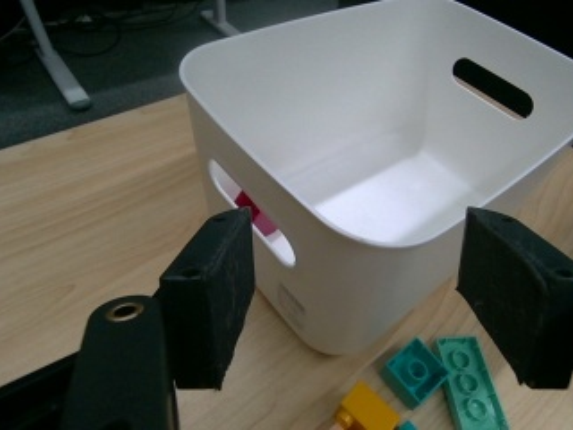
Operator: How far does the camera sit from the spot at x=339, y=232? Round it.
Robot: ~15 cm
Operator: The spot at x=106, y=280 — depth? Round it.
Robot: ~30 cm
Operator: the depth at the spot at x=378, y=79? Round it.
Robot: ~36 cm
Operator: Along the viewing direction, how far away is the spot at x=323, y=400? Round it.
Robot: ~25 cm
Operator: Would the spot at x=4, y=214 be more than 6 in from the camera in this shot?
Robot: Yes
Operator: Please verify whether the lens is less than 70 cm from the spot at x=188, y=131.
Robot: Yes
